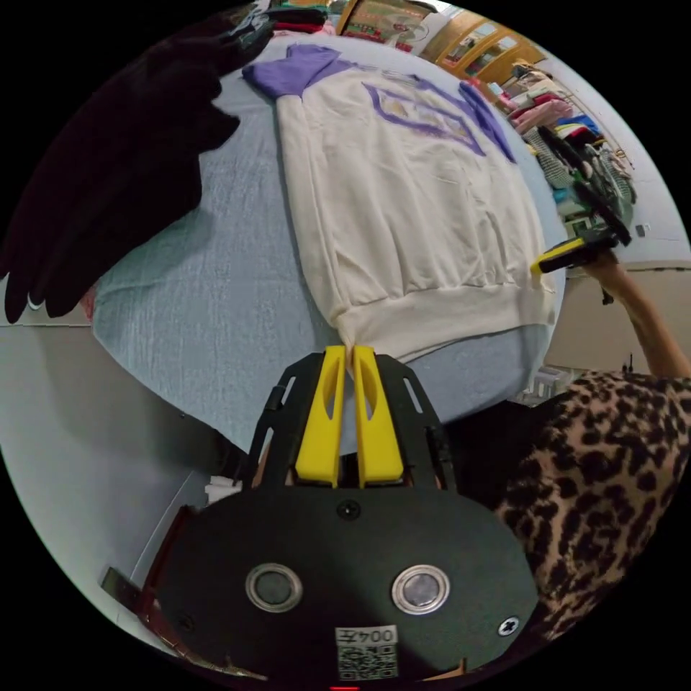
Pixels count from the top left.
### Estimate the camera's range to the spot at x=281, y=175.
The depth is 6.3 inches.

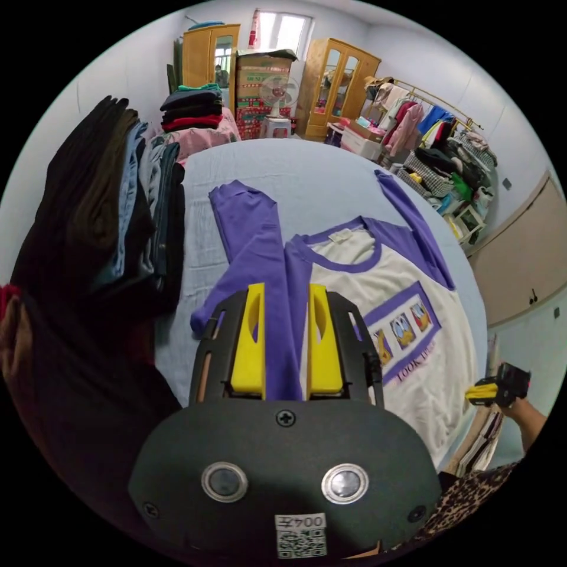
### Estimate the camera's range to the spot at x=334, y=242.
The depth is 12.7 inches.

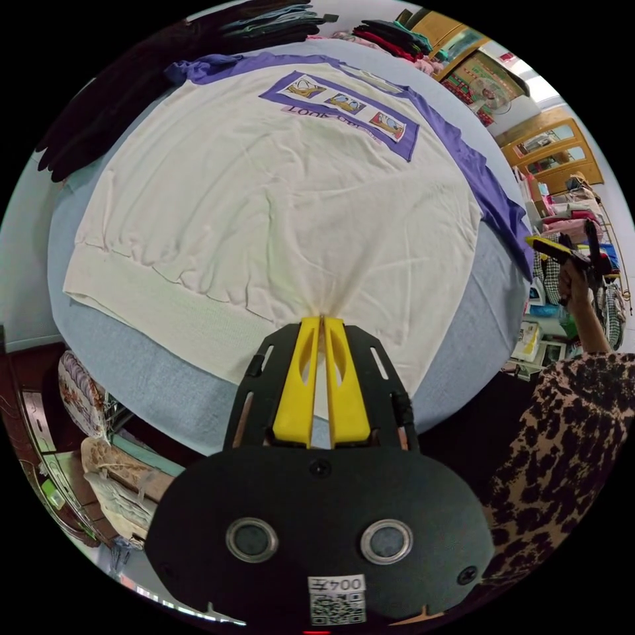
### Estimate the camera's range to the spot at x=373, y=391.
The depth is 2.9 inches.

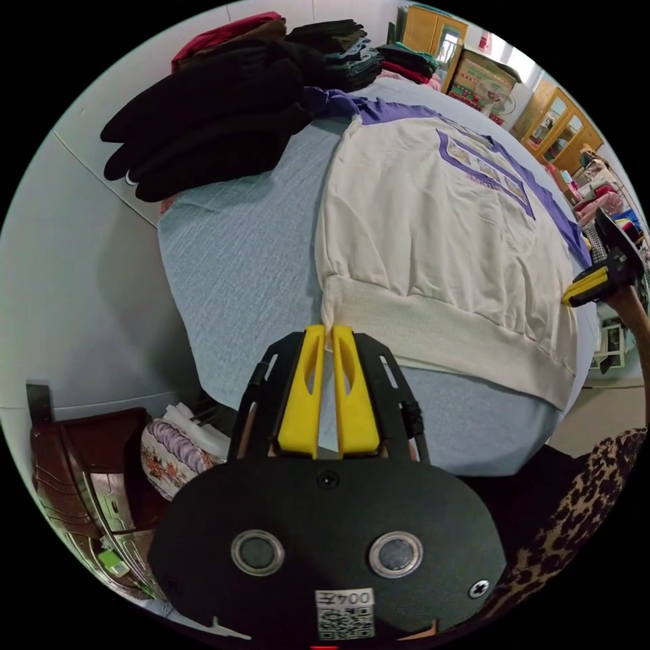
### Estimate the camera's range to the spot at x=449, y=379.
The depth is 6.7 inches.

